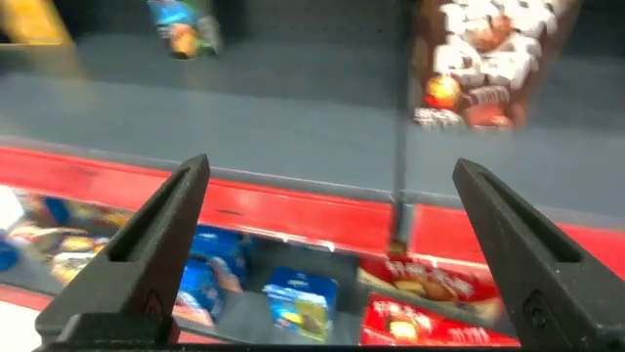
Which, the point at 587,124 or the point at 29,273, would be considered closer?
the point at 587,124

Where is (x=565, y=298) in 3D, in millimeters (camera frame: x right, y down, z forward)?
(54, 27, 68)

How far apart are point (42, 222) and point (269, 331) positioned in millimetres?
487

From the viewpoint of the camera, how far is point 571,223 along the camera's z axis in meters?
0.226

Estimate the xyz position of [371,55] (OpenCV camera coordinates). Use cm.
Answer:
(7.5, -15.4, 41.6)

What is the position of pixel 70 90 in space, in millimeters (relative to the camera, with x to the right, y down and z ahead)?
(-290, -99, 379)

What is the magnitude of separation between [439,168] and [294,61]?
239 millimetres

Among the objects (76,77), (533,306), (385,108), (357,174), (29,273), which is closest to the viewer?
(533,306)

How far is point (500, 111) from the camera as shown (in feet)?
0.931

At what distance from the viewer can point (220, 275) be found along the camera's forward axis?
1.808 ft

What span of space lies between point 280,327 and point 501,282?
506 millimetres

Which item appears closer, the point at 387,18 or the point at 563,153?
the point at 563,153

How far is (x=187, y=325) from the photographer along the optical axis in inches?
21.46

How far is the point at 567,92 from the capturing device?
344 millimetres

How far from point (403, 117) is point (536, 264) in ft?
0.820

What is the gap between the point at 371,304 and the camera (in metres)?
0.463

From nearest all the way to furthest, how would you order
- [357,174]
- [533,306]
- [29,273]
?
[533,306], [357,174], [29,273]

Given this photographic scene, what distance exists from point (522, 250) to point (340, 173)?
0.579 ft

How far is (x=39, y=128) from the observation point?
12.58 inches

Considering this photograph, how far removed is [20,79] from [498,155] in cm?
55.7

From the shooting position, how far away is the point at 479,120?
0.292 metres

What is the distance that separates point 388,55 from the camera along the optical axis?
416 mm

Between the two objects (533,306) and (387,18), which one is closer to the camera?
(533,306)
